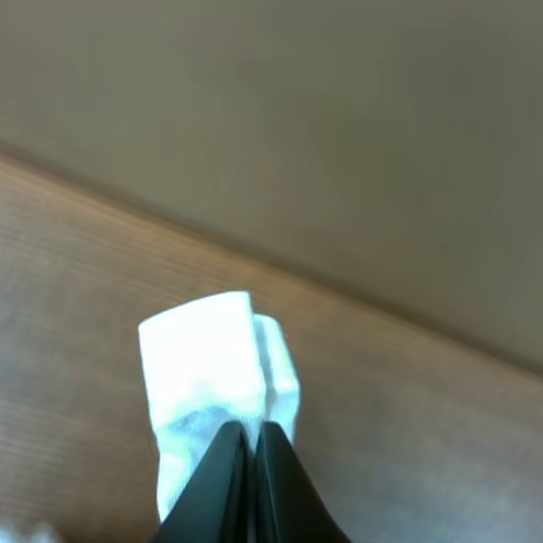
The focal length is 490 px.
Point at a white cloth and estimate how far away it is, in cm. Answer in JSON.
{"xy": [216, 361], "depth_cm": 10.3}
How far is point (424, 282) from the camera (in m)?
0.230
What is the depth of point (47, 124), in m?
0.194
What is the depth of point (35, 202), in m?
0.230
